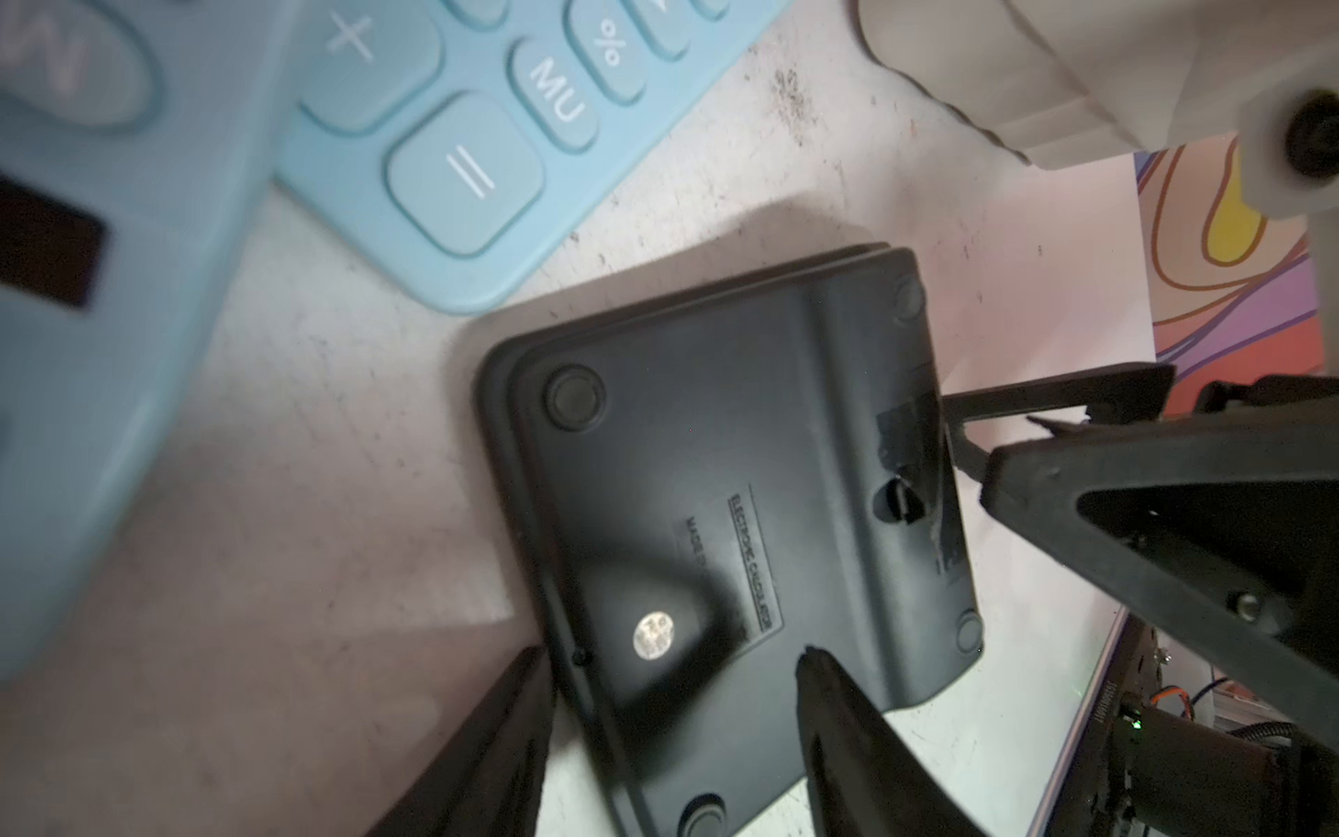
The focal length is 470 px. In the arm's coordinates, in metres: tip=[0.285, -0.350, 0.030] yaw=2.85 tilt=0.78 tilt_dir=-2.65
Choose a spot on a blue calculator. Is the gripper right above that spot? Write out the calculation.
Blue calculator: pixel (476, 117)
Spot straight below the gripper: (664, 671)
Gap right in the image ≈ -0.040 m
Gap up in the image ≈ 0.094 m
Image right, in the arm's axes = (cos(yaw), sin(yaw)) = (cos(2.85), sin(2.85)) = (-0.958, 0.287)
Image up, in the arm's axes = (-sin(yaw), cos(yaw)) = (-0.287, -0.958)
Move = gap right × image right + gap up × image up = -0.040 × (-0.958, 0.287) + 0.094 × (-0.287, -0.958) = (0.011, -0.102) m
Target = tip + move = (0.285, -0.350) + (0.011, -0.102) = (0.296, -0.452) m
Distance to move = √(0.011² + (-0.102)²) = 0.103 m
Lined up (within 0.02 m)? 0.103 ≥ 0.02, so no
